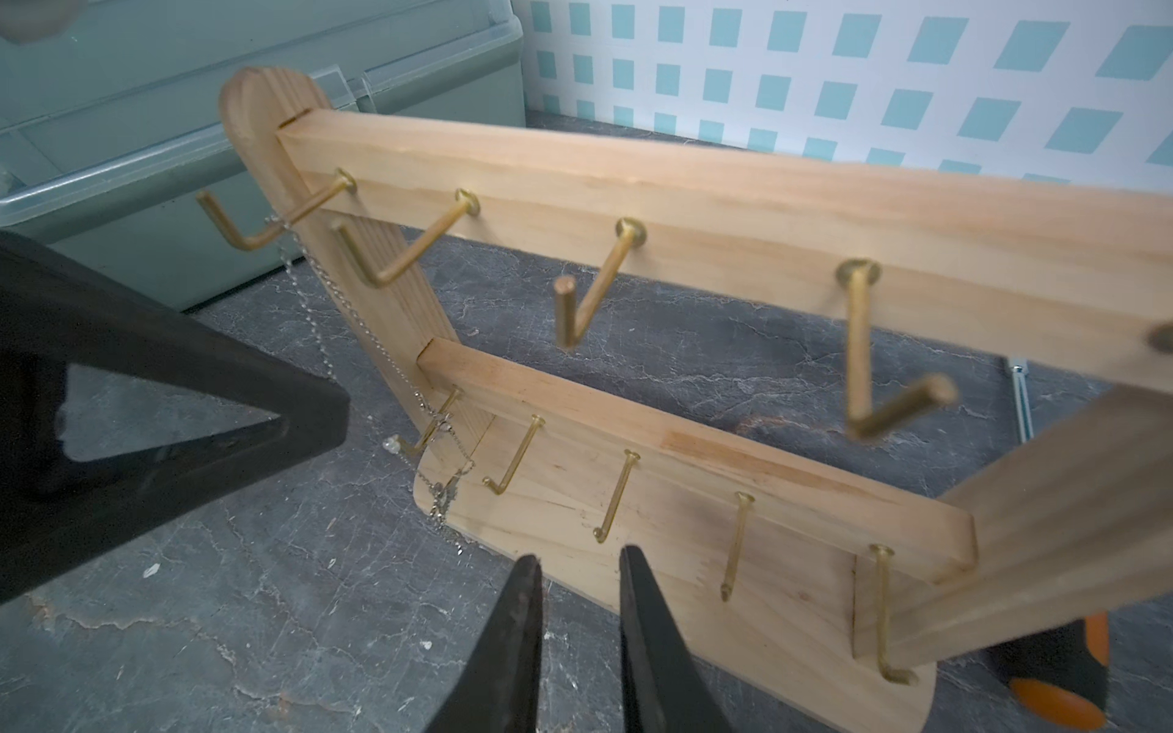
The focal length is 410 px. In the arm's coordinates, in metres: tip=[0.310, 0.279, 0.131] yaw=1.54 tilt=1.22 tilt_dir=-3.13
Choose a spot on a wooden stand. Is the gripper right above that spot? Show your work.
Wooden stand: at (1032, 270)
Spot straight below the gripper: (609, 674)
Gap right in the image ~ 0.072 m
Gap up in the image ~ 0.020 m
Image right, in the arm's axes = (cos(yaw), sin(yaw)) = (cos(1.54), sin(1.54)) = (0.031, 1.000)
Image up, in the arm's axes = (-sin(yaw), cos(yaw)) = (-1.000, 0.031)
Move = gap right * image right + gap up * image up = 0.072 * (0.031, 1.000) + 0.020 * (-1.000, 0.031) = (-0.018, 0.073) m
Target = tip + move = (0.310, 0.279) + (-0.018, 0.073) = (0.292, 0.352) m
Distance to move = sqrt((-0.018)**2 + 0.073**2) = 0.075 m
Lined up (within 0.02 m)? 0.075 >= 0.02, so no
